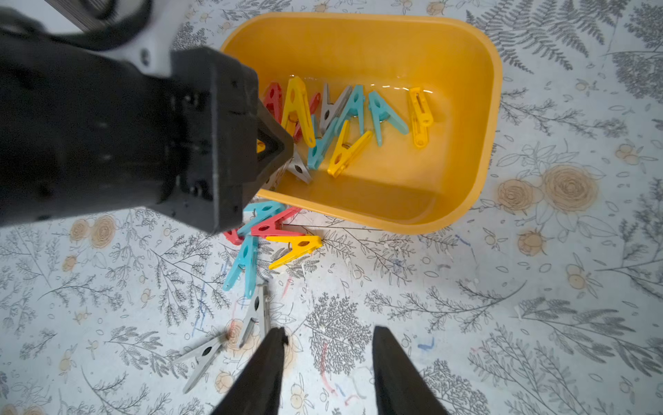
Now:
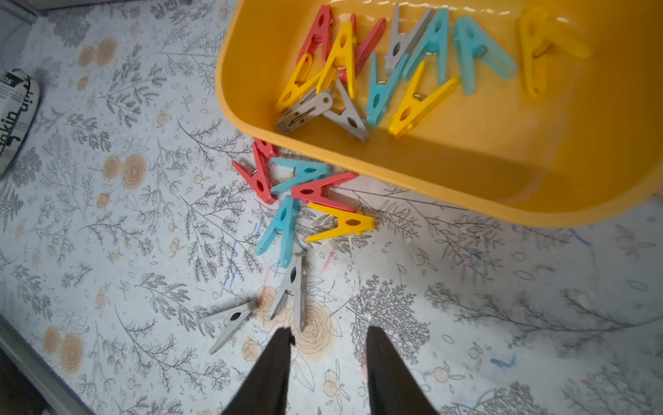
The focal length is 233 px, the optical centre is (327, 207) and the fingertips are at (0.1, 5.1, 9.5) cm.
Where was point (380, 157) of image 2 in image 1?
[321, 194]
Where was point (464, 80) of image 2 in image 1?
[376, 134]
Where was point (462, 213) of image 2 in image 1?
[384, 233]
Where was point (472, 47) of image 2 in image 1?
[379, 113]
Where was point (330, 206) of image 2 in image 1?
[284, 235]
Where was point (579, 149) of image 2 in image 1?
[451, 180]
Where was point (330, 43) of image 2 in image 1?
[280, 109]
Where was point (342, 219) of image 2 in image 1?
[294, 243]
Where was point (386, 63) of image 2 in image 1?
[320, 124]
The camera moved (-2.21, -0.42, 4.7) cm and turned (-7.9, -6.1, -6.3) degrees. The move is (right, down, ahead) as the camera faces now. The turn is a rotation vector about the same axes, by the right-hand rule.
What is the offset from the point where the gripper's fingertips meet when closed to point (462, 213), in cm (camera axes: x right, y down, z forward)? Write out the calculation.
Match in image 1: (384, 233)
Lens distortion: small
With the camera's turn undone = (384, 233) rotated by (7.9, 6.1, 6.3) degrees = (409, 209)
Parallax in x = 409 − 462 = -53 px
Pixels from centre = 409 − 327 = 82 px
Depth = (focal length × move right − pixels from centre × move ahead) / parallax = (233 × (-2.21) − 82 × 4.7) / (-53) = (-514.93 − 385.4) / (-53) = -900.33 / (-53) = 17.0 cm
Right of the camera = (x − centre x) × depth / focal length = (462 − 327) × 17.0 / 233 = 9.8 cm
Down from the camera = (y − centre y) × depth / focal length = (213 − 207) × 17.0 / 233 = 0.4 cm
Offset = (right, down, depth) − fingertips = (9.8, 0.4, 17.0) − (0.1, 5.1, 9.5) = (9.7, -4.7, 7.5) cm
Between the fingers? no
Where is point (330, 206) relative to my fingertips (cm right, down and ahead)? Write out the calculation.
Match in image 1: (284, 235)
Lens distortion: small
With the camera's turn undone = (284, 235) rotated by (7.9, 6.1, 6.3) degrees = (308, 199)
Parallax in x = 308 − 330 = -22 px
Pixels from centre = 308 − 327 = -19 px
Depth = (focal length × move right − pixels from centre × move ahead) / parallax = (233 × (-2.21) − (-19) × 4.7) / (-22) = (-514.93 − (-89.3)) / (-22) = -425.63 / (-22) = 19.3 cm
Right of the camera = (x − centre x) × depth / focal length = (330 − 327) × 19.3 / 233 = 0.2 cm
Down from the camera = (y − centre y) × depth / focal length = (206 − 207) × 19.3 / 233 = -0.1 cm
Offset = (right, down, depth) − fingertips = (0.2, -0.1, 19.3) − (0.1, 5.1, 9.5) = (0.1, -5.2, 9.8) cm
Between the fingers? no
